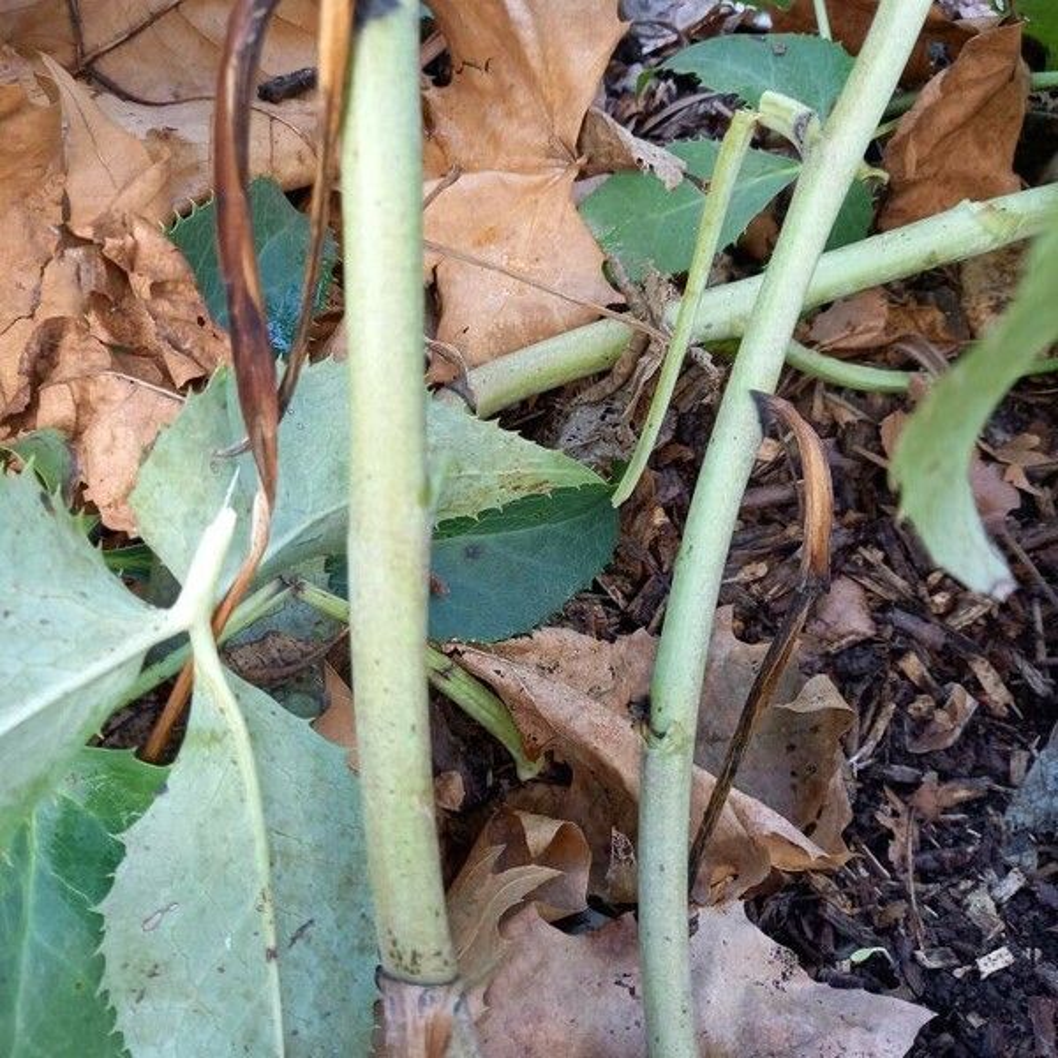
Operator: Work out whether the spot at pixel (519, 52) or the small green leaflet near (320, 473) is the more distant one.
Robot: The spot at pixel (519, 52), it's more distant.
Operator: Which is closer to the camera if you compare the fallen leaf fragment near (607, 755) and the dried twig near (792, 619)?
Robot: The closer one is the dried twig.
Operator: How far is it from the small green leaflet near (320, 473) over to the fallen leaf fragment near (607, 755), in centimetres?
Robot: 9.2cm or so.
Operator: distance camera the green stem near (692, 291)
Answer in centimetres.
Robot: 36.5cm.
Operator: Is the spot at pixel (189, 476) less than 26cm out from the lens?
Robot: No.
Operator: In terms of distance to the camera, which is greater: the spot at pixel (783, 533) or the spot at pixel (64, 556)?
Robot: It's the spot at pixel (783, 533).
